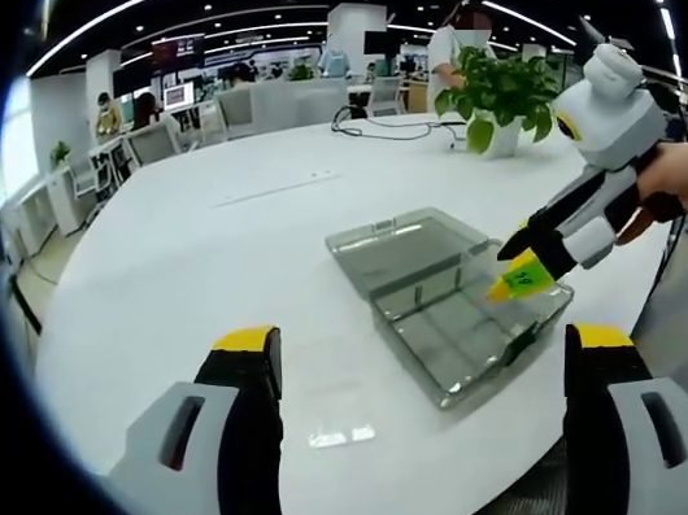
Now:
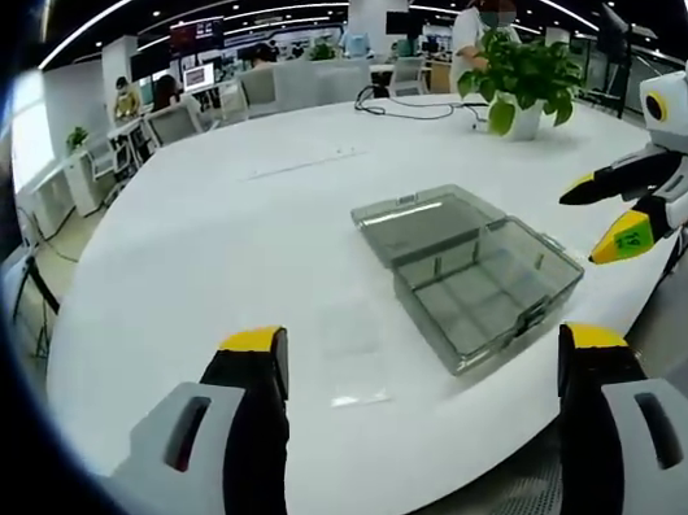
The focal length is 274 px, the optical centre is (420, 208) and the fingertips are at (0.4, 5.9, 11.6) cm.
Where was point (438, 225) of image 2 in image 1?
[417, 251]
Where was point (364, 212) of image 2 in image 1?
[339, 239]
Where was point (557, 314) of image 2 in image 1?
[548, 340]
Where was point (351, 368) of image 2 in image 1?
[332, 406]
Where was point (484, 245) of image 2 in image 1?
[467, 271]
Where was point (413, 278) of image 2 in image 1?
[392, 309]
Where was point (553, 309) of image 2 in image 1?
[543, 335]
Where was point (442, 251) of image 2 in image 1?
[422, 279]
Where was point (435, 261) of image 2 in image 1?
[415, 290]
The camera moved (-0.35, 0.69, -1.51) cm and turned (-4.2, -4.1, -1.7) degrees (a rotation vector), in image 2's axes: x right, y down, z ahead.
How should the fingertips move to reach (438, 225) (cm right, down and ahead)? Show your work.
Same point in image 1: (417, 251)
Lens distortion: small
Corrected for the turn = (417, 251) rotated by (4.2, 4.1, 1.7) degrees = (436, 231)
Disparity in y = 231 - 225 = 6 px, too small to triangulate
Depth by eye ≈ 33.0 cm
Right of the camera = (x - centre x) * depth / focal length = (438 - 420) * 33.0 / 274 = 2.2 cm
Down from the camera = (y - centre y) * depth / focal length = (225 - 208) * 33.0 / 274 = 2.0 cm
From the fingertips = (right, down, depth) - fingertips = (2.2, 2.0, 33.0) - (0.4, 5.9, 11.6) = (1.8, -3.9, 21.4) cm
If I closed now, would that point be between the fingertips? no
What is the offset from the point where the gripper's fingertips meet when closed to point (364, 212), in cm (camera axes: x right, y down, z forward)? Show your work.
Same point in image 1: (339, 239)
Lens distortion: small
Corrected for the turn = (339, 239) rotated by (4.2, 4.1, 1.7) degrees = (360, 216)
Disparity in x = 360 - 364 = -4 px, too small to triangulate
Depth by eye ≈ 34.2 cm
Right of the camera ≈ -7.2 cm
Down from the camera ≈ 0.4 cm
From the fingertips = (right, down, depth) - fingertips = (-7.2, 0.4, 34.2) - (0.4, 5.9, 11.6) = (-7.6, -5.5, 22.6) cm
If I closed now, would that point be between the fingertips? no
